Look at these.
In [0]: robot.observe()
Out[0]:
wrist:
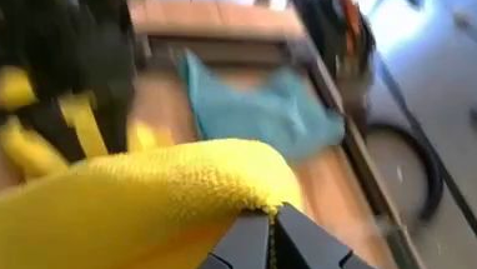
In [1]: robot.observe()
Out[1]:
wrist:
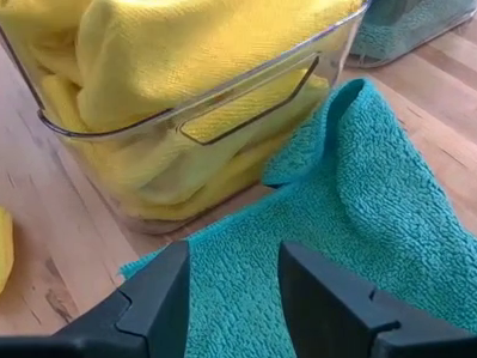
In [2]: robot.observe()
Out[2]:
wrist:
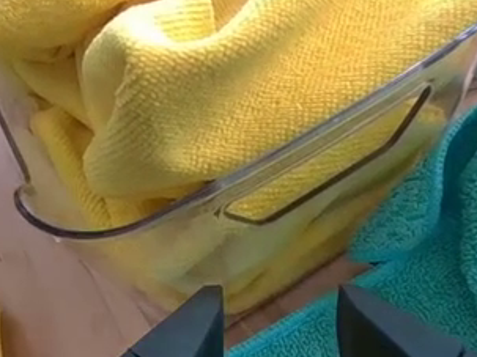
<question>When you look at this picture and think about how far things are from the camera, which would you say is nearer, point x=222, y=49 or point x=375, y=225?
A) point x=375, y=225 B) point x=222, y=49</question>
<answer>B</answer>
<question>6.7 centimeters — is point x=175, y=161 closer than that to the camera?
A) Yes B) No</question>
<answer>B</answer>
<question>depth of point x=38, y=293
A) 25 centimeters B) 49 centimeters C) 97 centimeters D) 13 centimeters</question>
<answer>A</answer>
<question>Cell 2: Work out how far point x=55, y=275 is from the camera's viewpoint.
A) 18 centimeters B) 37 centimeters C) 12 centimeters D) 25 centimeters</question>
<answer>D</answer>
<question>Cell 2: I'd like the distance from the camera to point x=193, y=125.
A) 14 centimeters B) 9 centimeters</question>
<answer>A</answer>
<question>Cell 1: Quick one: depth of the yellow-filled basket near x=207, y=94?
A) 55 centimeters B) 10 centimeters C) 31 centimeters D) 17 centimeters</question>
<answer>D</answer>
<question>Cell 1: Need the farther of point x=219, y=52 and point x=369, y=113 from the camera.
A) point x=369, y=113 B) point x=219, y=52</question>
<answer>A</answer>
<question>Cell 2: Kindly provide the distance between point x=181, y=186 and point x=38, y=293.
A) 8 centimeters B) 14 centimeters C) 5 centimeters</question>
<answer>B</answer>
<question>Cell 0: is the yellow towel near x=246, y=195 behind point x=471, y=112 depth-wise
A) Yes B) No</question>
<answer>B</answer>
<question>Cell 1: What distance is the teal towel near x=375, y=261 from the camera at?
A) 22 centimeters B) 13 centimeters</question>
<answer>A</answer>
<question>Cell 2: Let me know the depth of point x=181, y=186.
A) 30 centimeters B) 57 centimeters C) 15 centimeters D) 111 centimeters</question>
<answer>C</answer>
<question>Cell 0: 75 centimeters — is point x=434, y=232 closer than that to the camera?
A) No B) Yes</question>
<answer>A</answer>
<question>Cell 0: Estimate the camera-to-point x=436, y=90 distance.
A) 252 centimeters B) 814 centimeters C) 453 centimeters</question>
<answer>A</answer>
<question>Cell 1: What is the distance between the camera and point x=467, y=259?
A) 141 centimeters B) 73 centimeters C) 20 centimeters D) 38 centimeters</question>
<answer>C</answer>
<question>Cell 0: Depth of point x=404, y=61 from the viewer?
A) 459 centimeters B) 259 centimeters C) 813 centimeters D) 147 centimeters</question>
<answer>B</answer>
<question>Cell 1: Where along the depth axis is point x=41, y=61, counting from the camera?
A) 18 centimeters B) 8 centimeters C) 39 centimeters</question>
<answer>A</answer>
